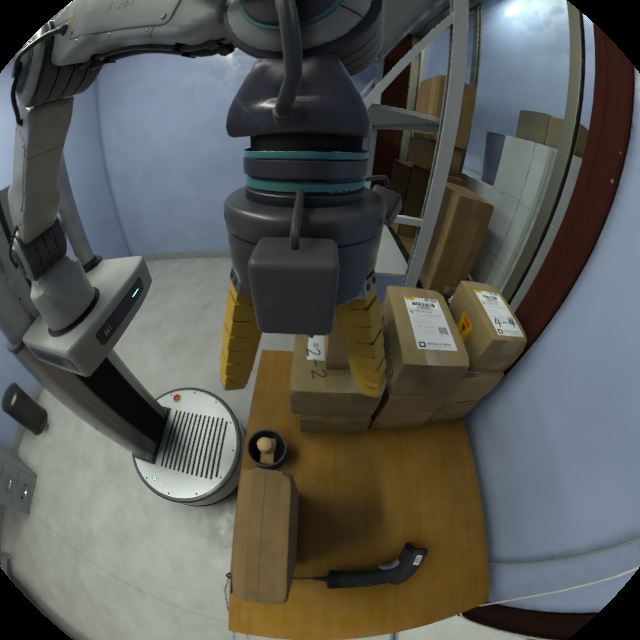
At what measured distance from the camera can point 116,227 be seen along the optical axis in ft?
6.400

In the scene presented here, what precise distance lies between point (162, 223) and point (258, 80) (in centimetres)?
277.7

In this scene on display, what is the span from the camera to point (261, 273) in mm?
80

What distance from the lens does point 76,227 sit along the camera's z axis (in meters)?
0.353

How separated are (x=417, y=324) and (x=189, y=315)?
1819 mm

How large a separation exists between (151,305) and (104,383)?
60.90 inches

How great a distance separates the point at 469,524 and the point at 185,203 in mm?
2832

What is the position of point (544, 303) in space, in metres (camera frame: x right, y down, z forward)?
(0.416, -0.031, 0.315)

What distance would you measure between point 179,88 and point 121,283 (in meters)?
2.198

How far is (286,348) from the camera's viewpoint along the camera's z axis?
1.589 metres

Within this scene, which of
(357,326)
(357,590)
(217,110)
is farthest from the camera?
(217,110)

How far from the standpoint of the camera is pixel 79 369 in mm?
284

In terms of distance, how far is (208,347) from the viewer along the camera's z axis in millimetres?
1550

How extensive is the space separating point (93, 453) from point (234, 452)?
1072 millimetres

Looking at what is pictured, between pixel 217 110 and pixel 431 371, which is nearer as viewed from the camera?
pixel 431 371

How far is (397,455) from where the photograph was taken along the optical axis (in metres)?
0.486

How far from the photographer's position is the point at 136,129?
1.325 m

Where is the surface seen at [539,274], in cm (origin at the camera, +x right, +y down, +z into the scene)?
(41.8, -8.7, 32.5)

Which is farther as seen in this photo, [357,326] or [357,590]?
[357,590]

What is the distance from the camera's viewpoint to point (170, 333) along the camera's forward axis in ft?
5.293

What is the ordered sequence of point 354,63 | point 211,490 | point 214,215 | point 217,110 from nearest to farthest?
point 354,63 → point 211,490 → point 217,110 → point 214,215

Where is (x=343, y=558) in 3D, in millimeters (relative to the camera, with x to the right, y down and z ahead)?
(46, 472, 316)

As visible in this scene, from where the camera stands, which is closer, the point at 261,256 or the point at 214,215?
the point at 261,256
